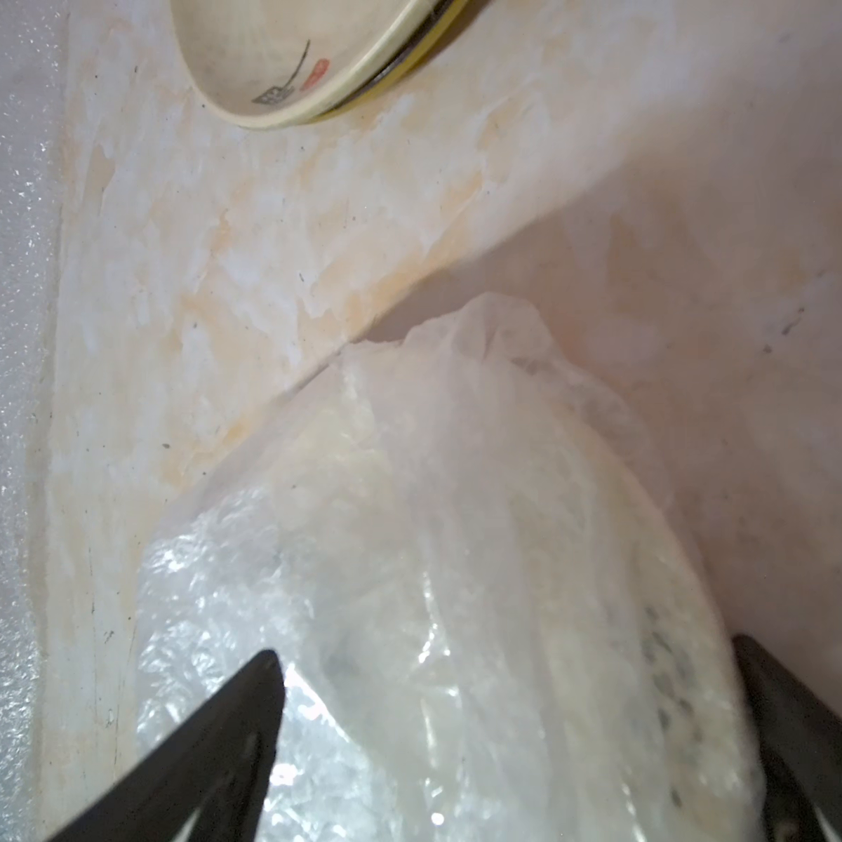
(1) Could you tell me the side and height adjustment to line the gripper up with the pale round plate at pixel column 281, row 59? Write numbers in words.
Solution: Left six centimetres, then up eleven centimetres.
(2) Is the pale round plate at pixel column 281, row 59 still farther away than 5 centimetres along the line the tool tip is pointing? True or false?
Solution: True.
